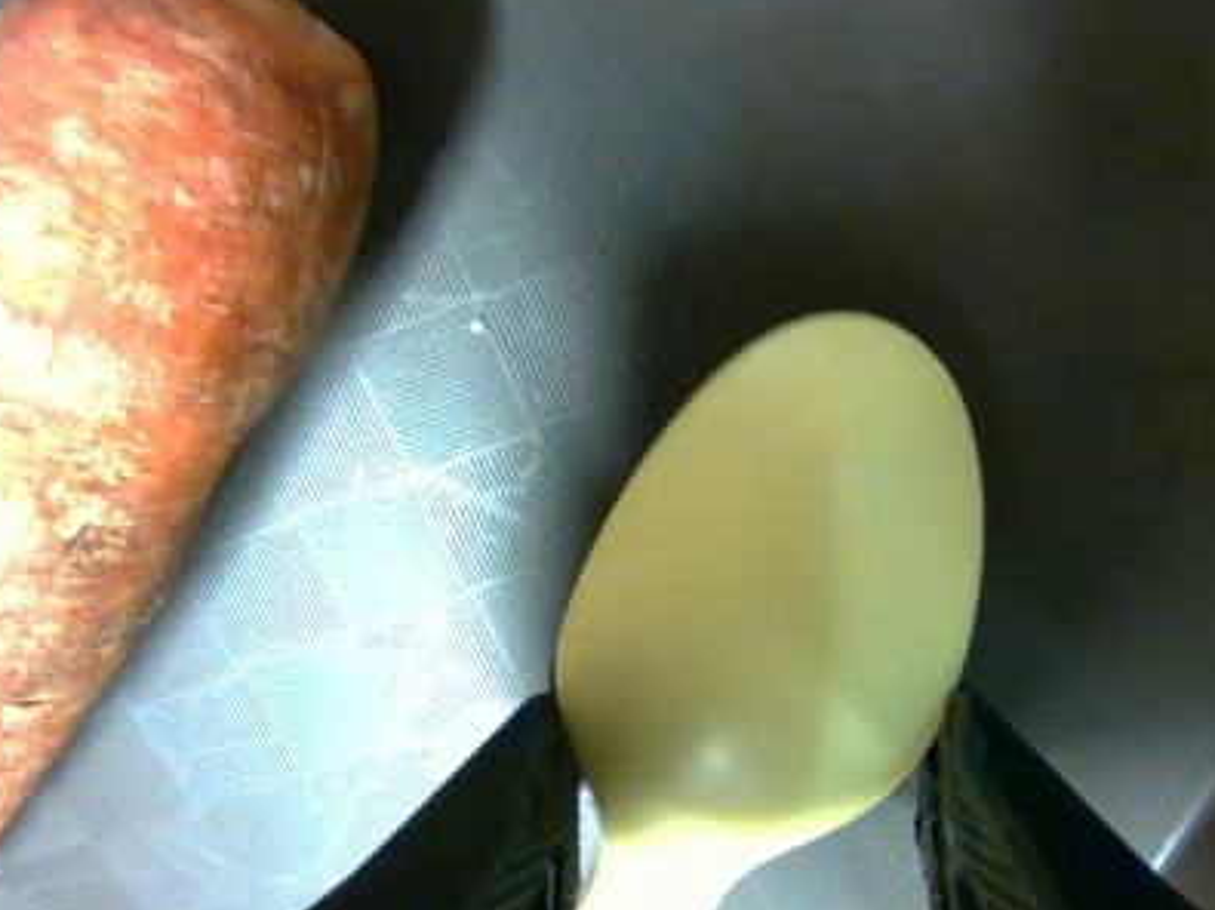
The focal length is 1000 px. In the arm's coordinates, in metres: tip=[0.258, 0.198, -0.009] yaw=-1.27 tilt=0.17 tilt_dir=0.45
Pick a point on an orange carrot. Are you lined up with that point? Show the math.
Orange carrot: pixel (35, 388)
Going straight down, the gripper lands at: (729, 776)
Offset right in the picture: about -0.043 m
Offset up in the picture: about 0.044 m
Picture right, in the arm's axes = (cos(yaw), sin(yaw)) = (cos(-1.27), sin(-1.27)) = (0.296, -0.955)
Picture up, in the arm's axes = (-sin(yaw), cos(yaw)) = (0.955, 0.296)
Move = offset right * picture right + offset up * picture up = -0.043 * (0.296, -0.955) + 0.044 * (0.955, 0.296) = (0.029, 0.054) m
New position = tip + move = (0.258, 0.198) + (0.029, 0.054) = (0.287, 0.252) m
Length of the move = sqrt(0.029^2 + 0.054^2) = 0.061 m
Lined up (within 0.02 m)? 0.061 >= 0.02, so no
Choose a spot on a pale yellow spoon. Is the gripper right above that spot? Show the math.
Pale yellow spoon: pixel (773, 570)
Going straight down, the gripper lands at: (729, 776)
Offset right in the picture: about 0.004 m
Offset up in the picture: about 0.025 m
Picture right, in the arm's axes = (cos(yaw), sin(yaw)) = (cos(-1.27), sin(-1.27)) = (0.296, -0.955)
Picture up, in the arm's axes = (-sin(yaw), cos(yaw)) = (0.955, 0.296)
Move = offset right * picture right + offset up * picture up = 0.004 * (0.296, -0.955) + 0.025 * (0.955, 0.296) = (0.025, 0.004) m
New position = tip + move = (0.258, 0.198) + (0.025, 0.004) = (0.283, 0.202) m
Length of the move = sqrt(0.025^2 + 0.004^2) = 0.025 m
Lined up (within 0.02 m)? 0.025 >= 0.02, so no
